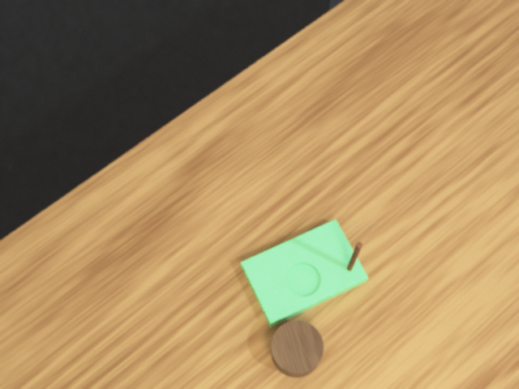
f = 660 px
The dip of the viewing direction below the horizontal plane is 67°.
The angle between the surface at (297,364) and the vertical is 90°.
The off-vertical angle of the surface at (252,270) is 90°.
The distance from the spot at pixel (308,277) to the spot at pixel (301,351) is 66 millimeters.
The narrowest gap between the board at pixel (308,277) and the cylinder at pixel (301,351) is 6 millimeters.
